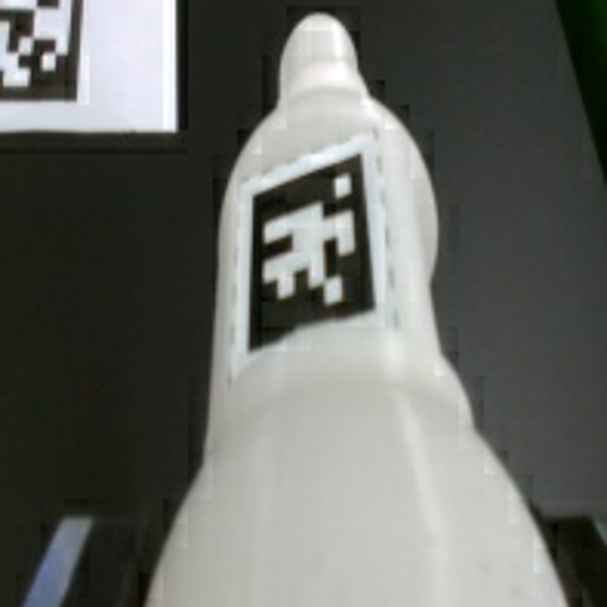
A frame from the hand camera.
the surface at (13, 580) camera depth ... 19 cm
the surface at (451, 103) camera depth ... 29 cm
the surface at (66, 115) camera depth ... 25 cm
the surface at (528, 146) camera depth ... 29 cm
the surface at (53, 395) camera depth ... 21 cm
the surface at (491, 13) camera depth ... 31 cm
